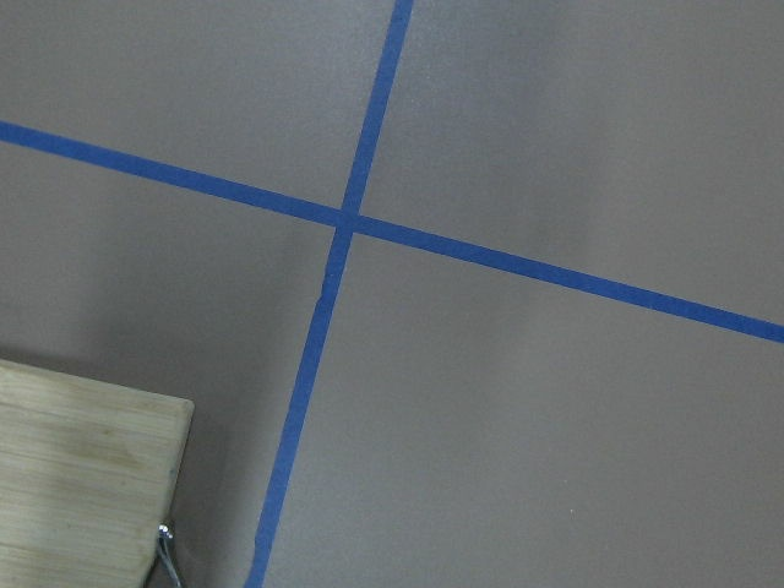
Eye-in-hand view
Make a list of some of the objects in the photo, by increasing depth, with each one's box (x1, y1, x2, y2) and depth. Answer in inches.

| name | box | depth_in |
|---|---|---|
| wooden board | [0, 360, 192, 588] | 11.2 |
| small metal object | [157, 524, 185, 588] | 11.4 |

